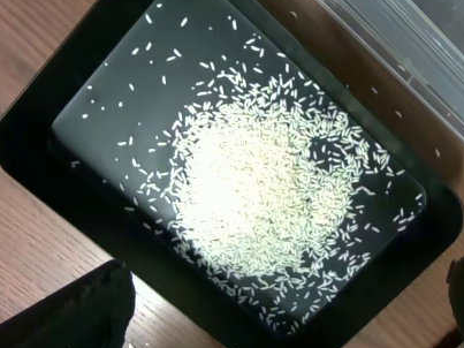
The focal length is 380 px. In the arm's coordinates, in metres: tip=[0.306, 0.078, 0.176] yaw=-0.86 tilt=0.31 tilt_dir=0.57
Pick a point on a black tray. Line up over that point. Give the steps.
Black tray: pixel (30, 156)
Going straight down, the gripper lands at: (276, 155)
Gap right in the picture: about -0.169 m
Gap up in the picture: about 0.000 m
Picture right, in the arm's axes = (cos(yaw), sin(yaw)) = (cos(-0.86), sin(-0.86)) = (0.652, -0.758)
Picture up, in the arm's axes = (-sin(yaw), cos(yaw)) = (0.758, 0.652)
Move = gap right * picture right + gap up * picture up = -0.169 * (0.652, -0.758) + 0.000 * (0.758, 0.652) = (-0.110, 0.128) m
Goal = tip + move = (0.306, 0.078) + (-0.110, 0.128) = (0.196, 0.206) m
Distance to move = sqrt((-0.110)^2 + 0.128^2) = 0.169 m
Lined up before the move (within 0.02 m)? 0.169 >= 0.02, so no
